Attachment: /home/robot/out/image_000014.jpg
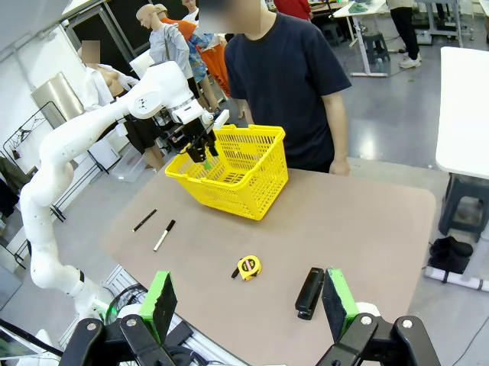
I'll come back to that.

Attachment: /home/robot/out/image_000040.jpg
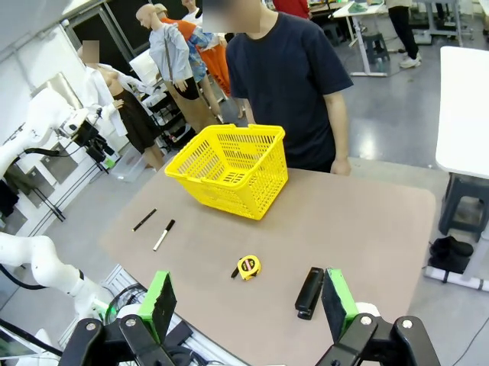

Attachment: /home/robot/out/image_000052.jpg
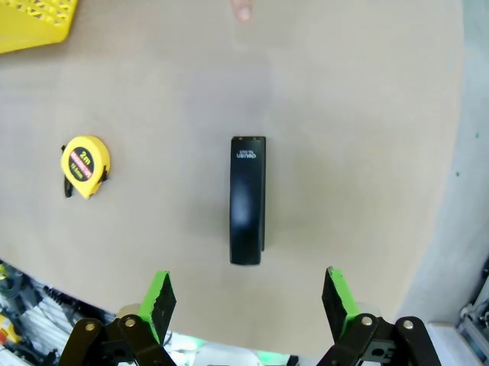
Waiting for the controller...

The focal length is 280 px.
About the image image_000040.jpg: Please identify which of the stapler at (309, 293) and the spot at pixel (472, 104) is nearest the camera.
the stapler at (309, 293)
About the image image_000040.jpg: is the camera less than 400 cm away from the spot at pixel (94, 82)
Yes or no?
yes
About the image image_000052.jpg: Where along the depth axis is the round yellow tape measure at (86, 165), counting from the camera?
roughly 27 cm
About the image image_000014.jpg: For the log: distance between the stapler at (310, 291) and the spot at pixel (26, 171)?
roughly 423 cm
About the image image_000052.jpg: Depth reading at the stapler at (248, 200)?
roughly 24 cm
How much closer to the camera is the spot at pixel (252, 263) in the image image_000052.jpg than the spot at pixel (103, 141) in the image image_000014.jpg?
345 cm
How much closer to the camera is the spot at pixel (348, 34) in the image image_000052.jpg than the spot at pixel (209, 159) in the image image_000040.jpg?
77 cm
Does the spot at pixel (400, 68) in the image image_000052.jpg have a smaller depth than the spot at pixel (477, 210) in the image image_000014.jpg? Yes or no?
yes
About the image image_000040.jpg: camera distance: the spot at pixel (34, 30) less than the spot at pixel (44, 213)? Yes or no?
yes
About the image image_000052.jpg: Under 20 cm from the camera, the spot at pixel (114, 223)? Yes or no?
no
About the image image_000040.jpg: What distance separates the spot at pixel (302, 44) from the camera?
roughly 77 cm
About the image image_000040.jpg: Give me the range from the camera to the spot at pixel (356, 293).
roughly 55 cm
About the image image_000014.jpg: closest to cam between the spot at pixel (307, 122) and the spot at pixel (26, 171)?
the spot at pixel (307, 122)
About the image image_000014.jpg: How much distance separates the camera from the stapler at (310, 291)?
roughly 57 cm
